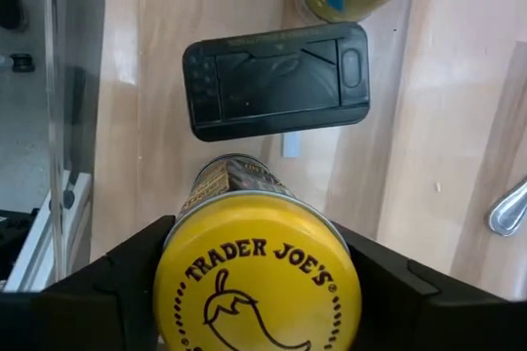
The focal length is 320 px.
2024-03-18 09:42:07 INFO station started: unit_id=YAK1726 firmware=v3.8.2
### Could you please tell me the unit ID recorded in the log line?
YAK1726

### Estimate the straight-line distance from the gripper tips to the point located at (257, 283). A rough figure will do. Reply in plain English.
From the fingertips, the distance to the point located at (257, 283) comes to 4cm.

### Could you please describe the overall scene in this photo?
A dark gripper is holding a jar with a yellow Trader Joe's lid above a light wooden surface. A black rectangular object lies just beyond the jar, with part of another jar at the top edge and a shiny metal object at the right. On the left, a clear panel and some white and dark parts can be seen.

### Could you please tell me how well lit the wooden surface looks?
Brightly and clearly lit.

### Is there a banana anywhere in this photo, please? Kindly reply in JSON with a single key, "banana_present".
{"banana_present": false}

